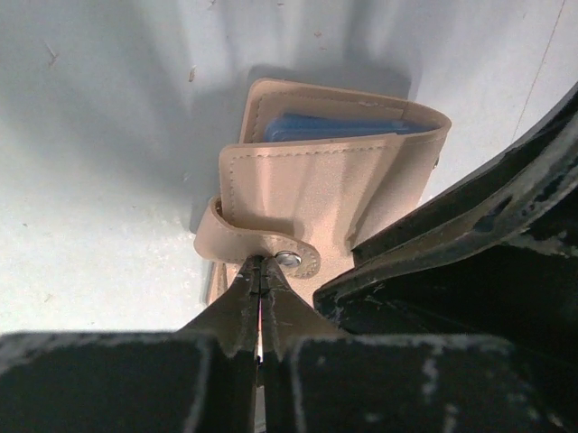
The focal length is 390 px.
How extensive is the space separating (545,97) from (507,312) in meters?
0.128

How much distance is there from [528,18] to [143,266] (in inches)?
6.61

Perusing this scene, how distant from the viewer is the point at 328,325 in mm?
86

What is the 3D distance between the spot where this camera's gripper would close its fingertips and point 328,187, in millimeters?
40

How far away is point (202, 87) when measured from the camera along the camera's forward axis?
11.5cm

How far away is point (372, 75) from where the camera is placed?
0.134 metres

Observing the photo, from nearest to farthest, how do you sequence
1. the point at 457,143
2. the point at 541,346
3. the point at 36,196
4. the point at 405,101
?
the point at 541,346 → the point at 36,196 → the point at 405,101 → the point at 457,143

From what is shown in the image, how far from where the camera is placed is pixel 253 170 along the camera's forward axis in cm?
12.3

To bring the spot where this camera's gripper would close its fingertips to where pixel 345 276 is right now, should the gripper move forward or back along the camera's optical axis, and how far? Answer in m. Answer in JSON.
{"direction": "back", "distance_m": 0.025}

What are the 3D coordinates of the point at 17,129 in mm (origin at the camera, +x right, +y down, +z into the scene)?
(-75, -24, 102)

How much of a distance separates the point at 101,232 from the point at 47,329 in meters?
0.051

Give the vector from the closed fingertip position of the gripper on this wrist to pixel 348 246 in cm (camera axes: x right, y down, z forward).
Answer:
(3.4, -0.7, 0.7)

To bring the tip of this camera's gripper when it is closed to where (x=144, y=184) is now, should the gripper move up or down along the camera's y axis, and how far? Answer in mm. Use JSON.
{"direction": "up", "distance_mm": 30}

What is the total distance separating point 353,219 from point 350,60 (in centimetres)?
5.6

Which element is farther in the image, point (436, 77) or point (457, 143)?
point (457, 143)

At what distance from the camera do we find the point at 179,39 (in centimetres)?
10.4

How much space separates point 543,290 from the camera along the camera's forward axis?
77 millimetres

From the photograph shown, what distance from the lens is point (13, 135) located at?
0.335ft

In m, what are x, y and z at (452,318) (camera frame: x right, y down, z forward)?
(0.041, 0.026, 0.100)

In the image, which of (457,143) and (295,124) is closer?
(295,124)

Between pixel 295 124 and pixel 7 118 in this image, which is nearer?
pixel 7 118

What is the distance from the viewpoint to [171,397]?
0.100ft

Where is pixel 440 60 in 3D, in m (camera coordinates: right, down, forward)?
(0.053, -0.055, 0.141)

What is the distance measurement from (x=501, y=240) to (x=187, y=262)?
11.2cm

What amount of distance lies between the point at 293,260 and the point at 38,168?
8.9 cm

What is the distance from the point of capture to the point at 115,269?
14.1 centimetres

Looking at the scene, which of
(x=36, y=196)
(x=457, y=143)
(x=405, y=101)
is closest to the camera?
(x=36, y=196)
